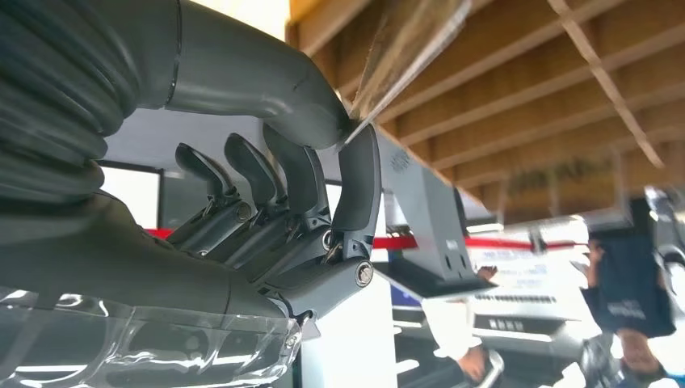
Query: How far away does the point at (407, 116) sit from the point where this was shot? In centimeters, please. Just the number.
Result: 18.9
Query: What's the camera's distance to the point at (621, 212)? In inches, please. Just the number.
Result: 5.6
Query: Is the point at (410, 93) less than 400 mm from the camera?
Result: Yes.
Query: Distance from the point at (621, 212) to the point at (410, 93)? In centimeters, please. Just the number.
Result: 10.2
